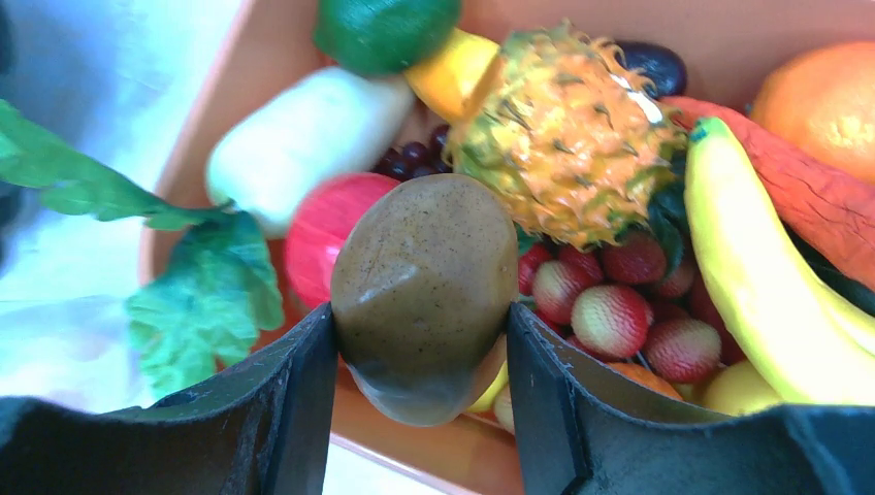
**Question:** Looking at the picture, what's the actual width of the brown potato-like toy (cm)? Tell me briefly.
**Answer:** The brown potato-like toy is approximately 5.3 centimeters in width.

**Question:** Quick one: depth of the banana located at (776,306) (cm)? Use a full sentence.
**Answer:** From where the picture was taken, the banana located at (776,306) is about 16.3 centimeters away.

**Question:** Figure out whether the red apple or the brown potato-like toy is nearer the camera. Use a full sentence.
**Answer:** Of the brown potato-like toy and the red apple, the lower depth value goes to the brown potato-like toy.

